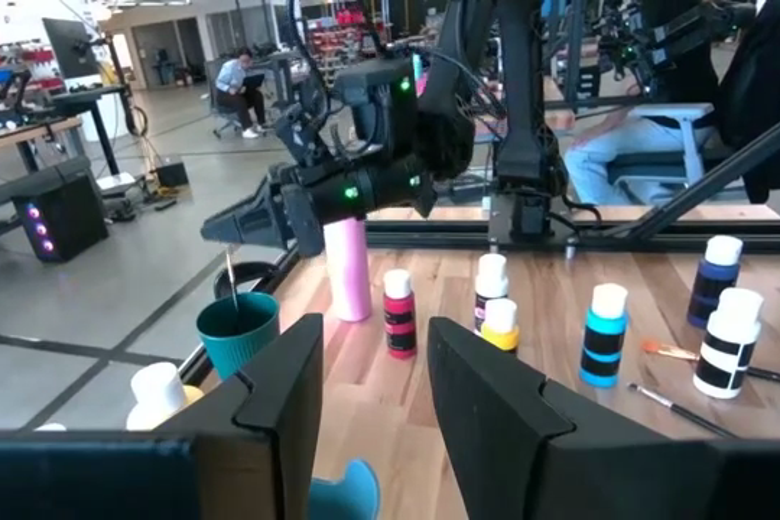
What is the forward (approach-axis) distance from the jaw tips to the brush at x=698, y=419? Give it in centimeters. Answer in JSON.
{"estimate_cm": 23.4}
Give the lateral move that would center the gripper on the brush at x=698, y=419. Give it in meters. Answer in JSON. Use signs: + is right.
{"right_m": 0.301}
